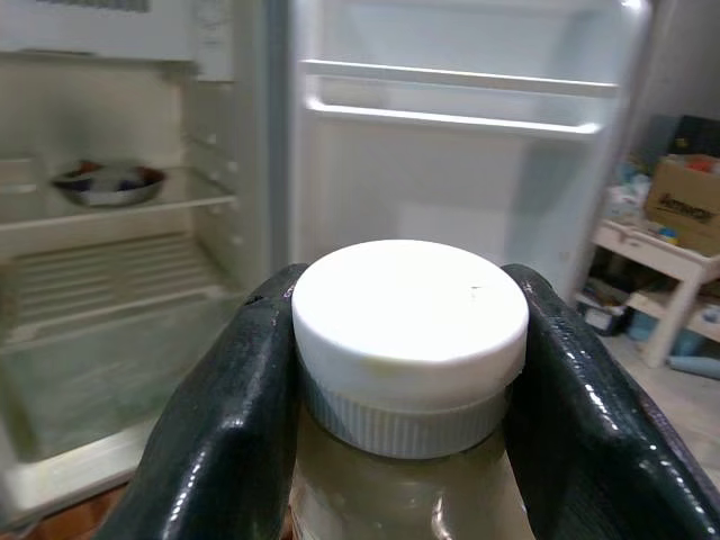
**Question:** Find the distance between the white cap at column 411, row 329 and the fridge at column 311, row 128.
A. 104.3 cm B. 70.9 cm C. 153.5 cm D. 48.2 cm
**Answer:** D.

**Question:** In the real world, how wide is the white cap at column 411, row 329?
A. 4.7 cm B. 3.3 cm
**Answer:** B.

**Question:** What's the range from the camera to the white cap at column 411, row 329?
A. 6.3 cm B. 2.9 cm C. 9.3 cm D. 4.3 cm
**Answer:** A.

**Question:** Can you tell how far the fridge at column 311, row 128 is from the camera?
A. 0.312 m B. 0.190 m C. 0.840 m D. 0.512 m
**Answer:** D.

